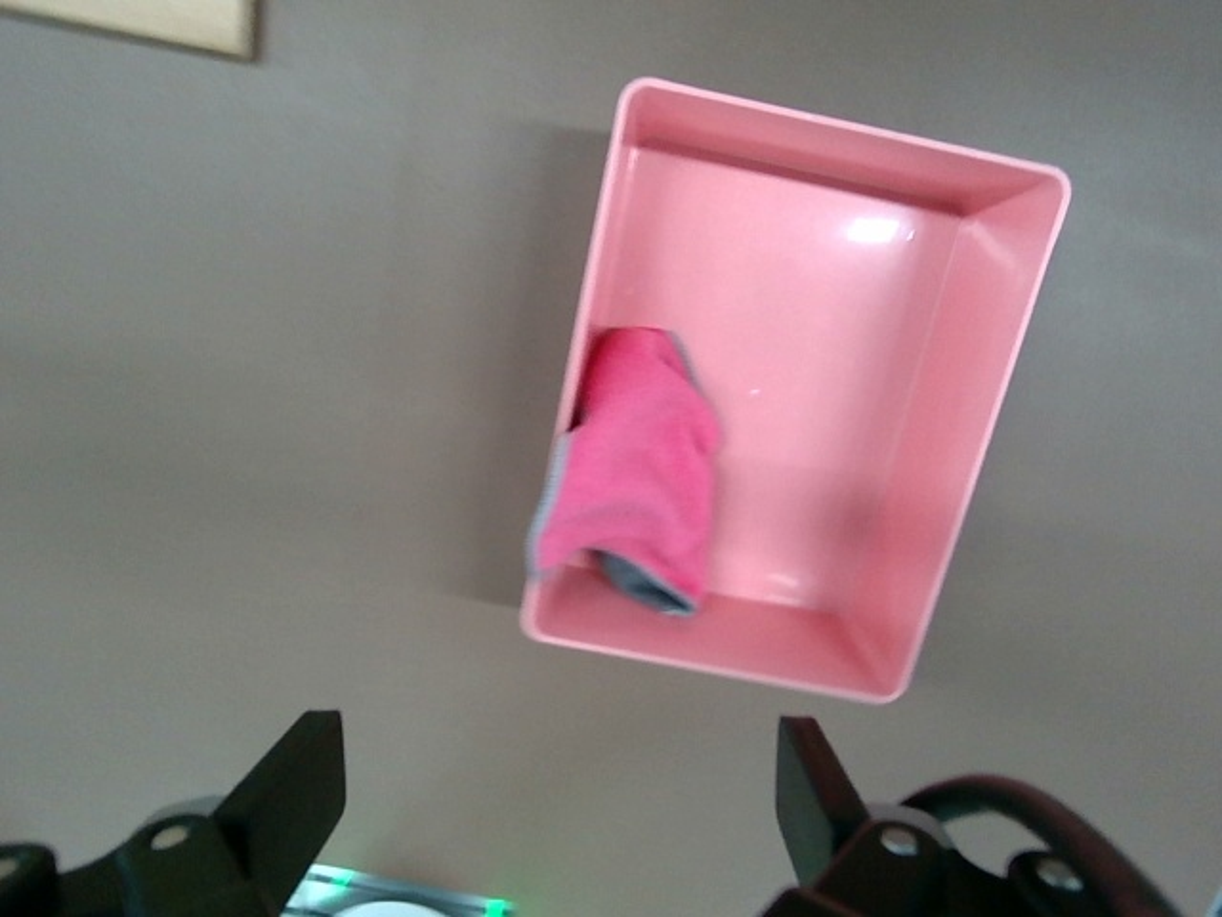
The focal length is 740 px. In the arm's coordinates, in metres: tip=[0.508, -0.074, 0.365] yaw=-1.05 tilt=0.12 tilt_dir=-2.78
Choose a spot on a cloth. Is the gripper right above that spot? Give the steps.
Cloth: pixel (638, 480)
Going straight down, the gripper lands at: (601, 453)
Error right in the image ≈ 0.023 m
Error up in the image ≈ -0.019 m
Image right, in the arm's axes = (cos(yaw), sin(yaw)) = (cos(-1.05), sin(-1.05)) = (0.498, -0.867)
Image up, in the arm's axes = (-sin(yaw), cos(yaw)) = (0.867, 0.498)
Move = error right · image right + error up · image up = 0.023 · (0.498, -0.867) + (-0.019) · (0.867, 0.498) = (-0.005, -0.029) m
Goal = tip + move = (0.508, -0.074) + (-0.005, -0.029) = (0.503, -0.103) m
Length of the move = √((-0.005)² + (-0.029)²) = 0.029 m
Lined up (within 0.02 m)? 0.029 ≥ 0.02, so no
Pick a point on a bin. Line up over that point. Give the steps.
Bin: pixel (841, 325)
Going straight down, the gripper lands at: (601, 453)
Error right in the image ≈ 0.162 m
Error up in the image ≈ 0.070 m
Image right, in the arm's axes = (cos(yaw), sin(yaw)) = (cos(-1.05), sin(-1.05)) = (0.498, -0.867)
Image up, in the arm's axes = (-sin(yaw), cos(yaw)) = (0.867, 0.498)
Move = error right · image right + error up · image up = 0.162 · (0.498, -0.867) + 0.070 · (0.867, 0.498) = (0.141, -0.106) m
Goal = tip + move = (0.508, -0.074) + (0.141, -0.106) = (0.649, -0.180) m
Length of the move = √(0.141² + (-0.106)²) = 0.176 m
Already lined up (within 0.02 m)? 0.176 ≥ 0.02, so no
